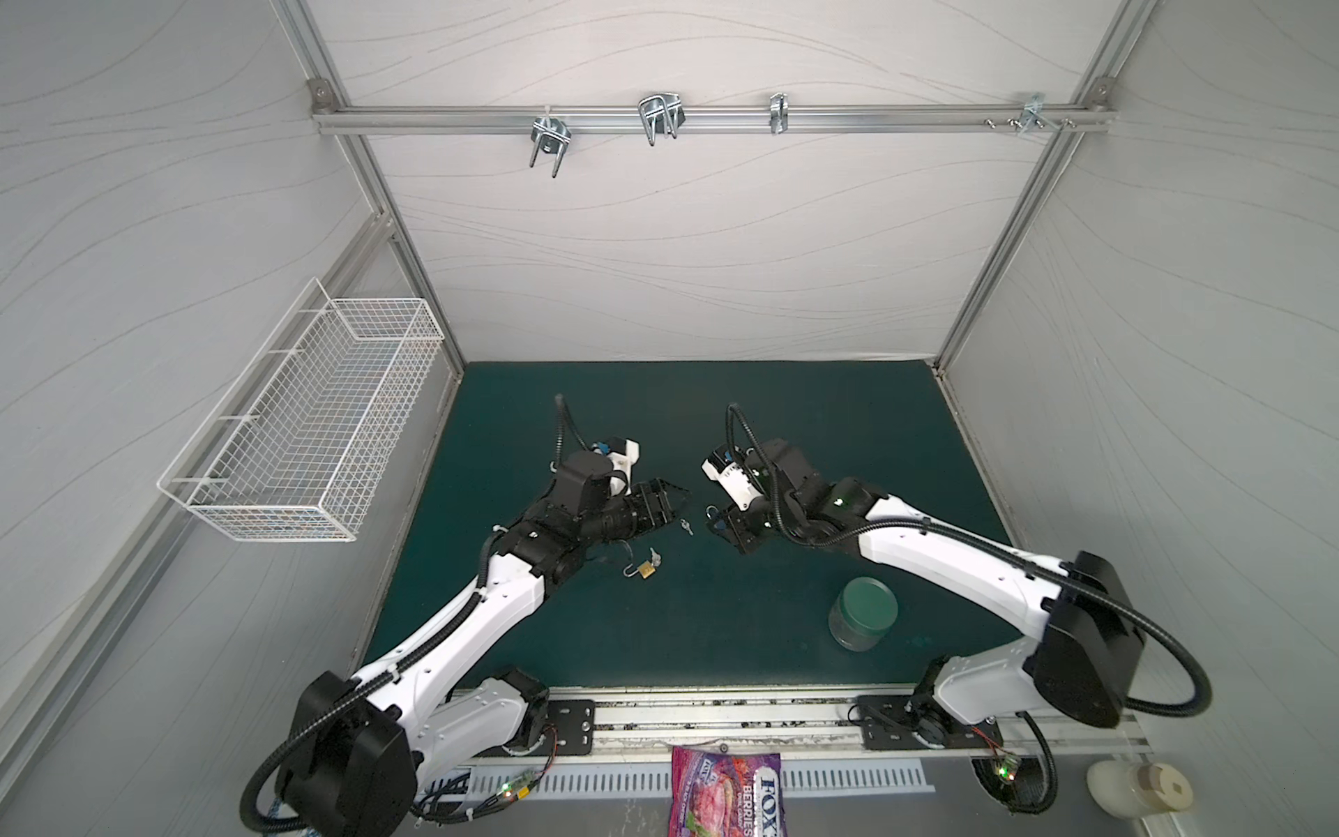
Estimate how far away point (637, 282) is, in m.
1.104
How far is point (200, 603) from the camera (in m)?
0.585
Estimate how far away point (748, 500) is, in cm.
72.2
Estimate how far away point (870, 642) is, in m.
0.814
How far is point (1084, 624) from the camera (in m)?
0.420
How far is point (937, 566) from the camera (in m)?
0.507
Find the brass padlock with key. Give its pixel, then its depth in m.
(646, 569), 0.904 m
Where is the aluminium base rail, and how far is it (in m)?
(786, 725), 0.768 m
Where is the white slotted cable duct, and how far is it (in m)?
(550, 780), 0.714 m
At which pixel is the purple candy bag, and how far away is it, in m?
(700, 779), 0.691 m
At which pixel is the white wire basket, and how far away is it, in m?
(300, 452), 0.691 m
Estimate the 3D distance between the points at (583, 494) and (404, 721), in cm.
26.4
